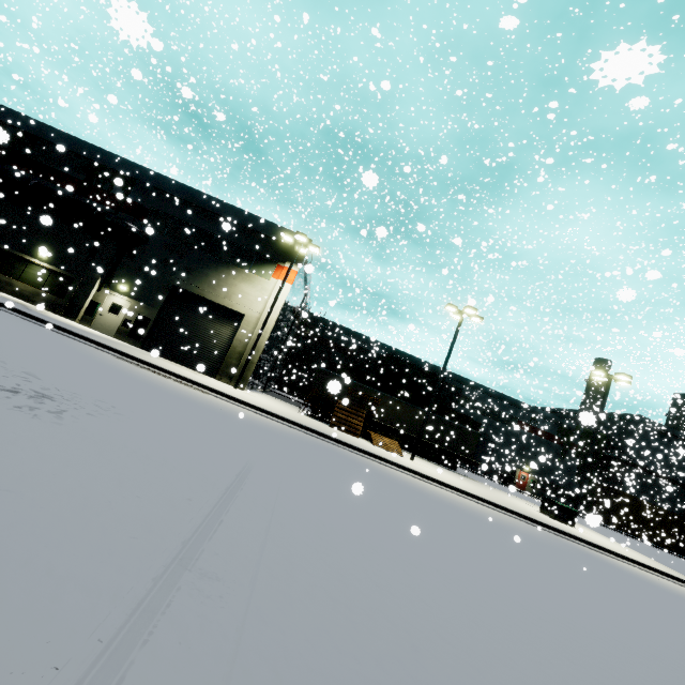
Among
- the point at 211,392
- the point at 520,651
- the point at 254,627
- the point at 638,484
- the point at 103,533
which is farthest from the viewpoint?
the point at 638,484

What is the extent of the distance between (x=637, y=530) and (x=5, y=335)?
66.6 meters

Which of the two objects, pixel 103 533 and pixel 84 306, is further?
pixel 84 306

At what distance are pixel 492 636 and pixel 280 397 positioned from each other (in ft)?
97.8

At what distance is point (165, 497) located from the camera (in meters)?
4.08

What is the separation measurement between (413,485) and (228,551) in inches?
427

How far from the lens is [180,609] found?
2482 millimetres

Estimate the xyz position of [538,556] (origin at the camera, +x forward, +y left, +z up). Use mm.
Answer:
(9586, -5497, -5976)

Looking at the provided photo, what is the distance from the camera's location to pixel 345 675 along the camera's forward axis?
250cm

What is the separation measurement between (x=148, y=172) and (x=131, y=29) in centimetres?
2599

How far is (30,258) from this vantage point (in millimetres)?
21359

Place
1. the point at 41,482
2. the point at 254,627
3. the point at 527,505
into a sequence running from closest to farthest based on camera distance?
the point at 254,627 → the point at 41,482 → the point at 527,505

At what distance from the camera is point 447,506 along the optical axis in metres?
11.5

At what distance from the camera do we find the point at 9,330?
1069 cm

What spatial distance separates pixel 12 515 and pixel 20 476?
0.73 m

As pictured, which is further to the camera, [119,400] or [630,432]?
[630,432]

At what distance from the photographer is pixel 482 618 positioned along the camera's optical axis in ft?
14.2

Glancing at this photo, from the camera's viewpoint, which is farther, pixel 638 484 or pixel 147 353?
pixel 638 484

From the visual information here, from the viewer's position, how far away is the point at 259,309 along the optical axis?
73.6 feet

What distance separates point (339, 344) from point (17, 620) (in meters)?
43.1

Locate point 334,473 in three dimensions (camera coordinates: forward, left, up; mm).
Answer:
(9352, 219, -3580)

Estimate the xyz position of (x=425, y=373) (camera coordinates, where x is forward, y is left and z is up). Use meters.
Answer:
(34.41, -8.33, -3.06)

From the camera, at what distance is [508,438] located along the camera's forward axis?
1801 inches
